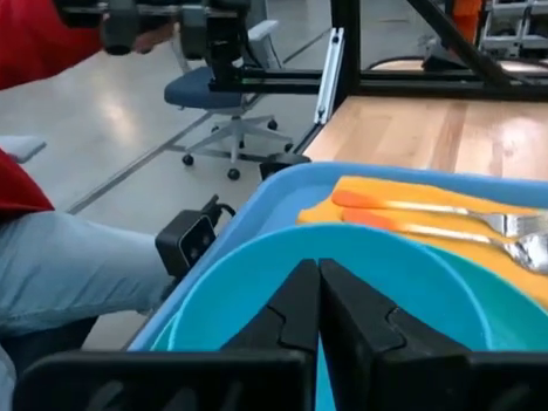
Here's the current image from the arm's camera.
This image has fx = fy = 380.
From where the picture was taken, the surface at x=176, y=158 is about 235.0 cm away.
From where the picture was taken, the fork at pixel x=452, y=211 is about 33.5 cm away.
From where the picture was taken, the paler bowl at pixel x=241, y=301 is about 23.9 cm away.
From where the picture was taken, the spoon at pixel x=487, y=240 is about 30.4 cm away.
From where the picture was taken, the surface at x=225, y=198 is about 191.2 cm away.
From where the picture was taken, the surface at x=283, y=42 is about 339.6 cm away.
